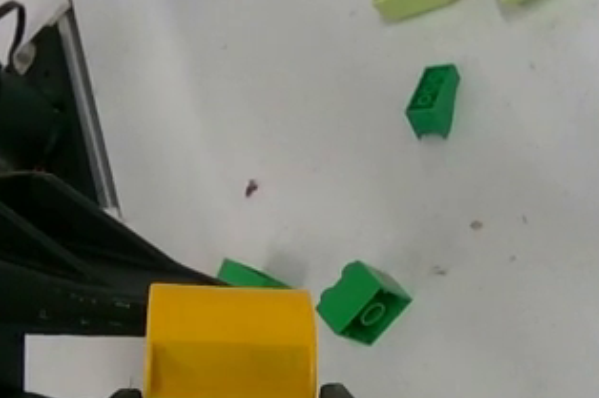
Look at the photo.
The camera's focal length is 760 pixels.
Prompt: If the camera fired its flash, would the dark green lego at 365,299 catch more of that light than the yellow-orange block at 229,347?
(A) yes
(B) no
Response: (B)

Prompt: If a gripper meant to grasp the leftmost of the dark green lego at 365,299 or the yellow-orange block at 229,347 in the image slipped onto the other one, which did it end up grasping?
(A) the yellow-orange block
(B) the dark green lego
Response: (B)

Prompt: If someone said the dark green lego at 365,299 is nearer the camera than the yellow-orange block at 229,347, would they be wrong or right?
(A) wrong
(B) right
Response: (A)

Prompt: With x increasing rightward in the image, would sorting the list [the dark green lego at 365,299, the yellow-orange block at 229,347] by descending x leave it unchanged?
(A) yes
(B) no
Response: (A)

